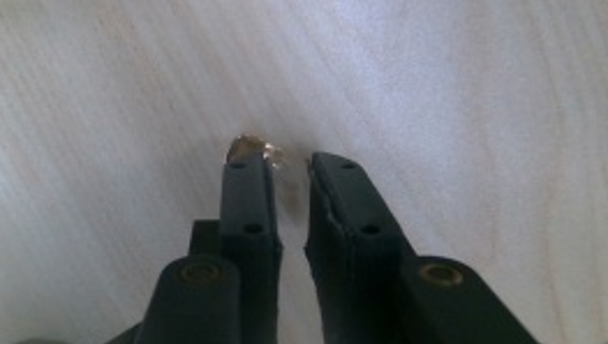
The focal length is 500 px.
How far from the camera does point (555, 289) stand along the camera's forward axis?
0.438ft

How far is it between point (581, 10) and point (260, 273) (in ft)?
0.30

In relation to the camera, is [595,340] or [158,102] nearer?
[158,102]

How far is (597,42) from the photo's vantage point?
118 millimetres

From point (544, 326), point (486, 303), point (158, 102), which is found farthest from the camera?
point (544, 326)

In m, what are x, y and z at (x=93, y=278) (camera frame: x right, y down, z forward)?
(-0.052, 0.026, 0.120)

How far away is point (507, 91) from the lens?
11.9cm

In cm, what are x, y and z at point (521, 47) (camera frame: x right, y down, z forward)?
(4.7, -2.8, 11.7)

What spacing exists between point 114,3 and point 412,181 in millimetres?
79

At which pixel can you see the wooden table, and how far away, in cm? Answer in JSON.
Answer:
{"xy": [507, 61], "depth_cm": 11.7}

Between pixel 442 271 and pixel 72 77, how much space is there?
0.09 m

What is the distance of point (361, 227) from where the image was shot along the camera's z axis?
7.6cm

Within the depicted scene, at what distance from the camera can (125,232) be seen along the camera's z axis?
118mm

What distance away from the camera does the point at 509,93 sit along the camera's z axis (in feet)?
0.39

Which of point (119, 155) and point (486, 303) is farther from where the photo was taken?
point (119, 155)

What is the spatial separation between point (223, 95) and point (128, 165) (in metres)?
0.03

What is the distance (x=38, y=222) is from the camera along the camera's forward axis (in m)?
0.11

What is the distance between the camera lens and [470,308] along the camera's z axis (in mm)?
66
